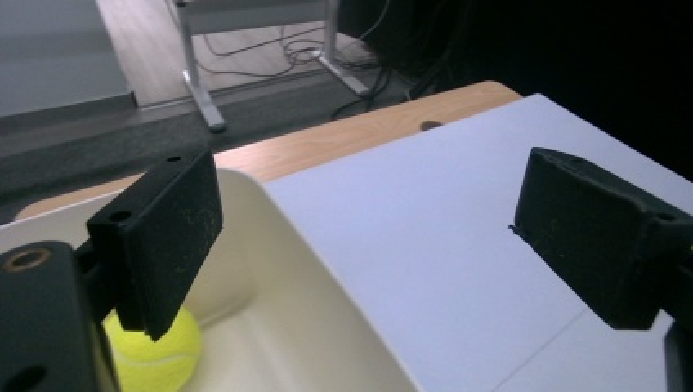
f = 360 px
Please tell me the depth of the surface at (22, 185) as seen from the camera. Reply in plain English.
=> I'd estimate 119.7 cm.
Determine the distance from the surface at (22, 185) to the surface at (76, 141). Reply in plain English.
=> Best guess: 25.8 cm.
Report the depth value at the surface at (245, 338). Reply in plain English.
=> Maybe 28.8 cm.
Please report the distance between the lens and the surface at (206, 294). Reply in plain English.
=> The depth is 28.5 cm.
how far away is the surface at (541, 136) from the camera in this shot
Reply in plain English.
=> 56.8 cm.
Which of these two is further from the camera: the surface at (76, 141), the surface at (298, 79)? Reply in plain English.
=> The surface at (298, 79), it's more distant.
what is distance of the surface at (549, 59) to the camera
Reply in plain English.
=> The surface at (549, 59) sits about 127.1 cm away.
